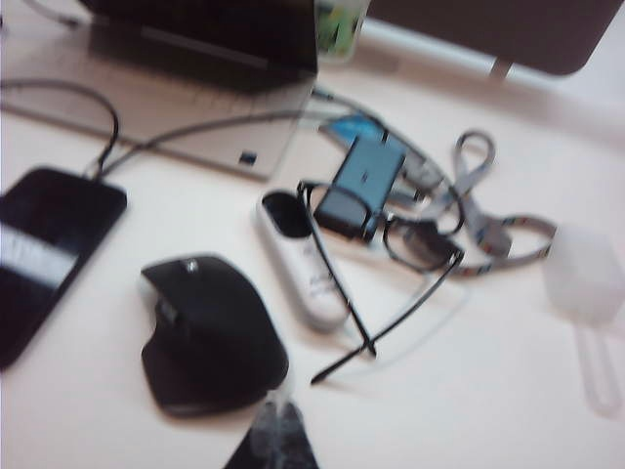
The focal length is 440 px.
Now determine: the mouse or the black phone, which is farther from the camera? -> The black phone.
5 centimeters of clearance, enough for the mouse? -> No.
From this vantage point, how far off is the lanyard? -> ~40 centimeters.
